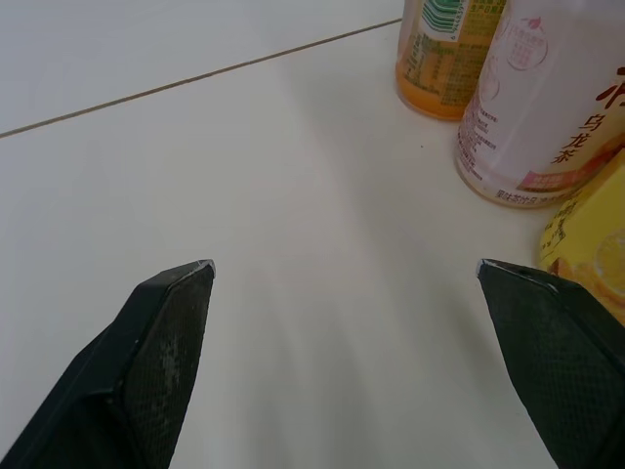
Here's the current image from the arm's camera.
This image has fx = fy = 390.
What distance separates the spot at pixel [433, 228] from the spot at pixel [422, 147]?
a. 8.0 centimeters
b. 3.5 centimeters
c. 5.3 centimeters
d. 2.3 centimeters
c.
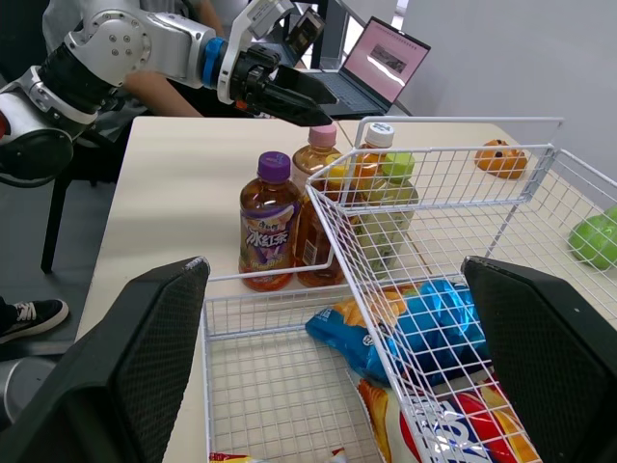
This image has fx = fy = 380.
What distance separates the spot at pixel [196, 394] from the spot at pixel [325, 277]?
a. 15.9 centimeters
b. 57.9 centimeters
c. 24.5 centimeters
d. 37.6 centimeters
a.
